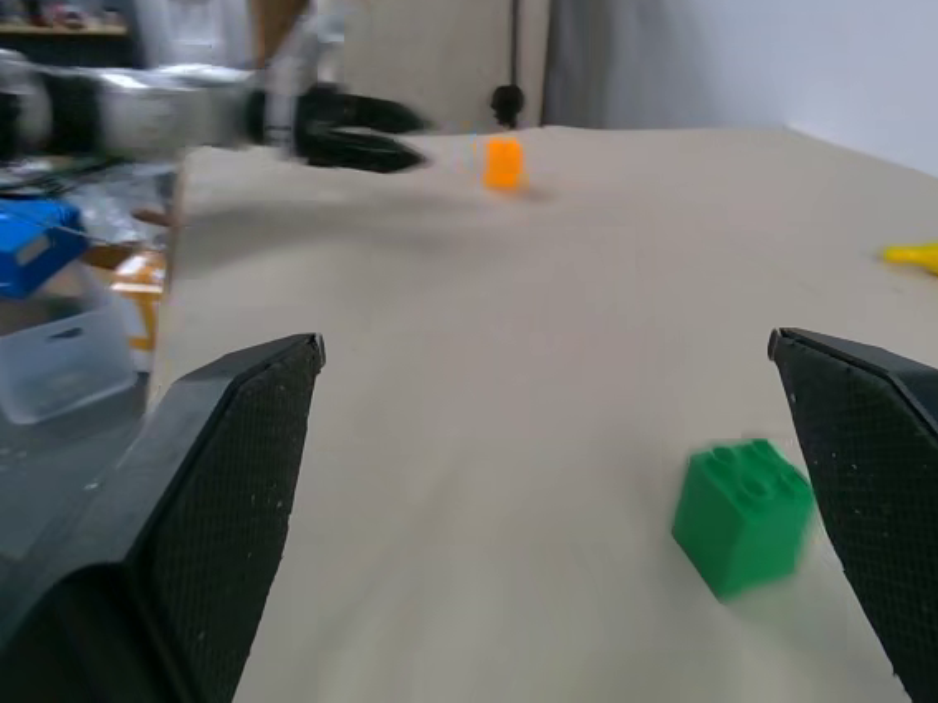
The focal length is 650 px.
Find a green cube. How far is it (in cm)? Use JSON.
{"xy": [743, 513], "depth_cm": 20.0}
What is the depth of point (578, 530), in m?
0.245
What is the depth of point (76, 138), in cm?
39.2
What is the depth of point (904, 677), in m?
0.070
